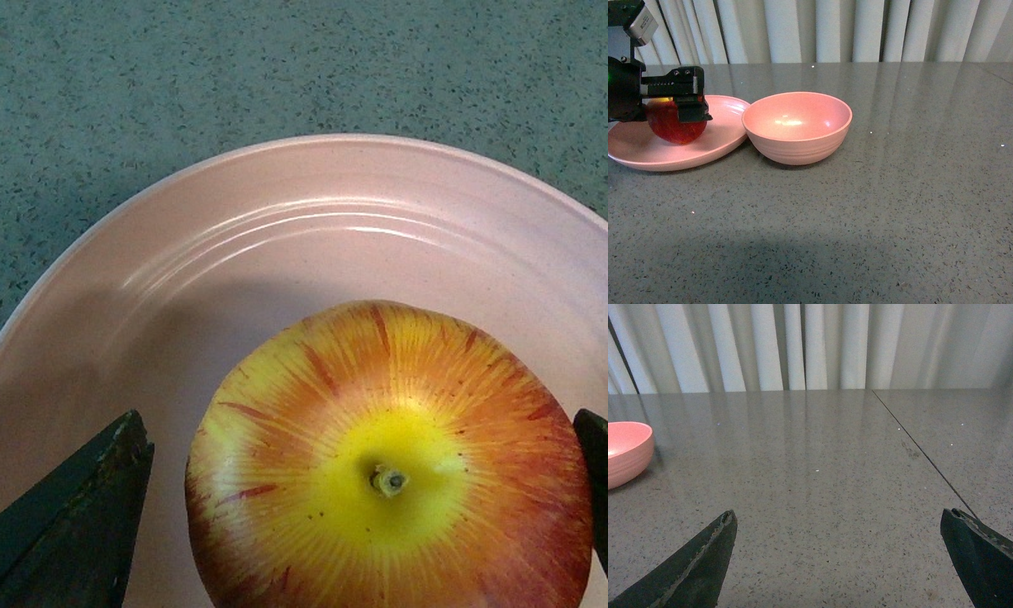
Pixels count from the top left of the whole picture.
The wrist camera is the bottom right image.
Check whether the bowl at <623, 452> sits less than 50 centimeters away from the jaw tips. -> Yes.
